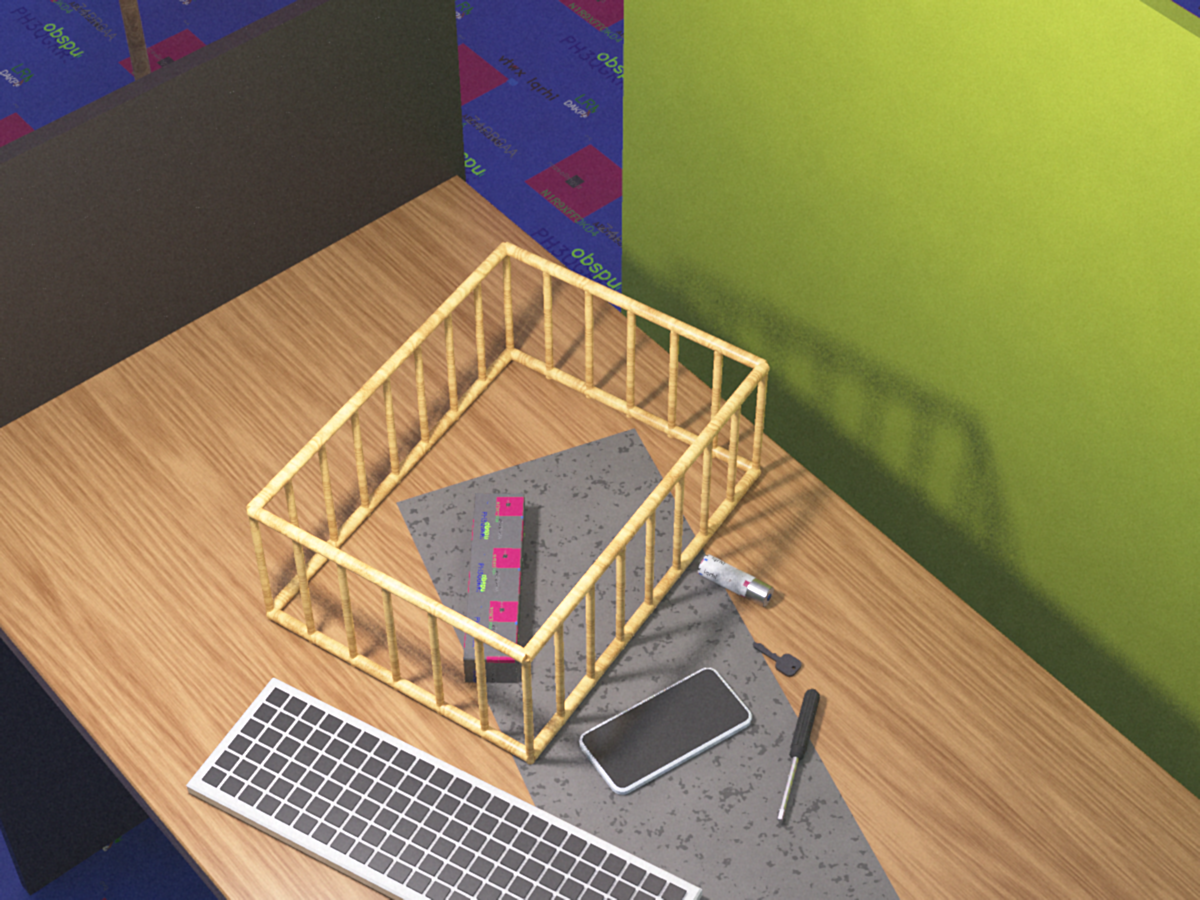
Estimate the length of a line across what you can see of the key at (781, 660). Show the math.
Actual size ≈ 4.9 cm
Edge pixels: (753, 643), (797, 671)
Apparent size = √((797 - 753)² + (671 - 643)²) = 52 px
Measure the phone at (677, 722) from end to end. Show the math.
Actual size ≈ 14.5 cm
Edge pixels: (596, 768), (733, 692)
Apparent size = √((733 - 596)² + (768 - 692)²) = 157 px
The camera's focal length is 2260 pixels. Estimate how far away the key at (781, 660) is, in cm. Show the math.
Depth = focal length · actual size / apparent size = 2260 · 4.9 / 52 = 213.0 cm
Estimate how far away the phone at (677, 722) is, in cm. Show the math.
Depth = focal length · actual size / apparent size = 2260 · 14.5 / 157 = 208.7 cm
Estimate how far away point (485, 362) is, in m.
2.240
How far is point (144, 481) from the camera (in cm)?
218.8
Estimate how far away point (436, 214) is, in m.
2.433
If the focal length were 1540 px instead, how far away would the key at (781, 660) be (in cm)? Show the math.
Depth = focal length · actual size / apparent size = 1540 · 4.9 / 52 = 145.1 cm
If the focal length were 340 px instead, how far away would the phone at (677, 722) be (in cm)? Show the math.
Depth = focal length · actual size / apparent size = 340 · 14.5 / 157 = 31.4 cm
